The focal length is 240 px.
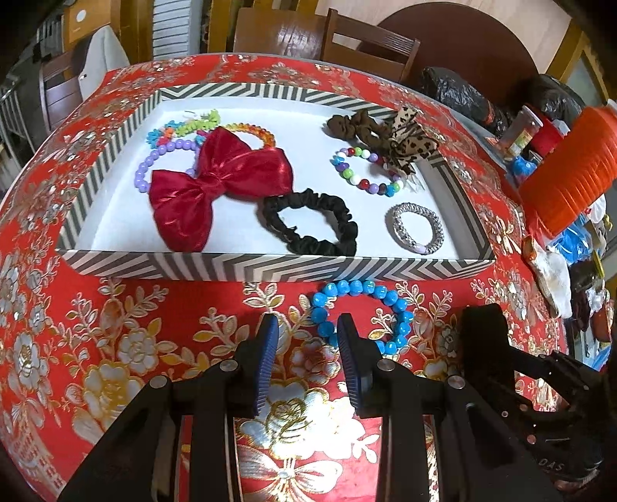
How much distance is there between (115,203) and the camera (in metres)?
0.143

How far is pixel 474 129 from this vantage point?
50.3 cm

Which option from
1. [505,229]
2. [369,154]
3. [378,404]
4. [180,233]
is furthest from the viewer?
[505,229]

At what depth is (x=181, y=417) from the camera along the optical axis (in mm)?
61

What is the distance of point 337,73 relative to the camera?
38.9cm

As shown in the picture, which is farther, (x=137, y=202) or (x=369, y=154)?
(x=369, y=154)

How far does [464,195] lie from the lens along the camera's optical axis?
0.629ft

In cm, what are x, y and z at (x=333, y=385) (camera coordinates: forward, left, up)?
(12.4, -1.4, -7.3)

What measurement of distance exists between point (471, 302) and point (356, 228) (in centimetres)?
13.0

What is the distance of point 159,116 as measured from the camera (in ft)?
0.660

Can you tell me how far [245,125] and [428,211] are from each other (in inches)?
7.94

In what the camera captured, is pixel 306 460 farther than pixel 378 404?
Yes

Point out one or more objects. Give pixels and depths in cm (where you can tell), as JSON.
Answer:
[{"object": "striped tray", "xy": [269, 266], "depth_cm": 12.0}, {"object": "round blue bead bracelet", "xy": [360, 315]}, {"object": "red flowery tablecloth", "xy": [115, 347], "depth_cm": 10.1}]

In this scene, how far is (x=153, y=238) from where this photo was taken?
13.9 cm

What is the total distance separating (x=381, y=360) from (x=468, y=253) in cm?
17.0

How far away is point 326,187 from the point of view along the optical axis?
0.638 ft

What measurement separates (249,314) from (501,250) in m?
0.296

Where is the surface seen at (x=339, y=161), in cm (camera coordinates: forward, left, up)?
(20.8, -2.9, 9.1)
